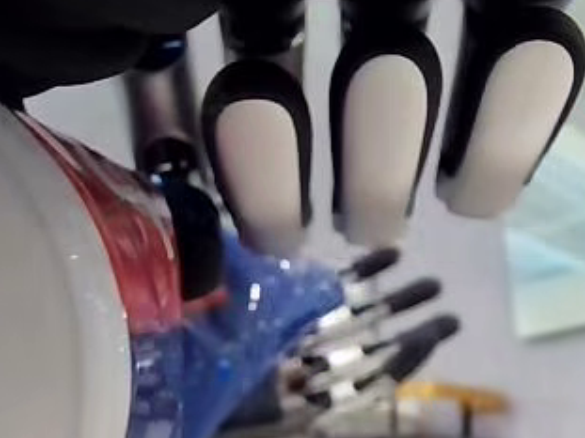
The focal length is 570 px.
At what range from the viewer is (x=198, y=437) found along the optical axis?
150 millimetres

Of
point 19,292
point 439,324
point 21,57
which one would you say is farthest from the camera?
point 439,324

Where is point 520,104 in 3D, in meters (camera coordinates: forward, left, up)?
(0.107, -0.044, 0.022)

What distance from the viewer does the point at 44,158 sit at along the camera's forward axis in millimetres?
88

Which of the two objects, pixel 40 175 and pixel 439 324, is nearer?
pixel 40 175

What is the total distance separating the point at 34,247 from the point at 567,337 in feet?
1.720

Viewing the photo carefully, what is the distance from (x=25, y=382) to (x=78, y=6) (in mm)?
54

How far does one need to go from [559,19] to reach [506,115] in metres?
0.019

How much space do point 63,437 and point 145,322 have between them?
0.029m

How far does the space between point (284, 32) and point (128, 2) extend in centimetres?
3.6

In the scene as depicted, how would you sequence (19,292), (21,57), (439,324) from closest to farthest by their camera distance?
(19,292)
(21,57)
(439,324)

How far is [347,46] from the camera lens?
0.116 m

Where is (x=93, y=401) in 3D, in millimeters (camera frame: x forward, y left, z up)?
(77, 26, -24)

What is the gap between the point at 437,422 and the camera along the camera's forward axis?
0.563 meters

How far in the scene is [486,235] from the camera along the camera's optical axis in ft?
2.041

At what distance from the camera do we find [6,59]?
9.7 centimetres

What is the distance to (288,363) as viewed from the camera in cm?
33.9

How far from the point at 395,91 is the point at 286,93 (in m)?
0.021

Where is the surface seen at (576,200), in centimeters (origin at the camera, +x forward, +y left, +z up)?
(53.7, -28.1, 1.9)

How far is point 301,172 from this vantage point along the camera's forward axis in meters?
0.123

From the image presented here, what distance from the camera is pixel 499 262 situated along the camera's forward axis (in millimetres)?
598

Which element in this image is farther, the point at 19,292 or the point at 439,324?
the point at 439,324
